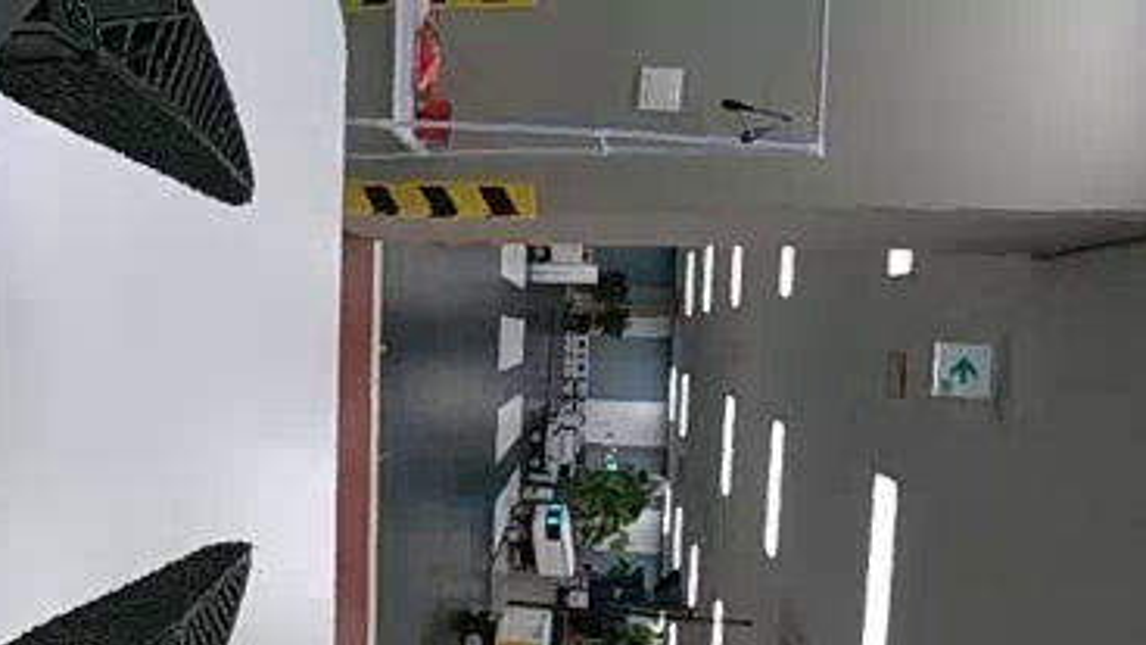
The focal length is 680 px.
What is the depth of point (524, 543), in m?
7.623
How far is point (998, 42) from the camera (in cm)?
186.6
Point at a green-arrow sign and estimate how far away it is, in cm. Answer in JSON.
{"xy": [966, 372], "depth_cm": 278.8}
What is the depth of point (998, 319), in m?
2.864
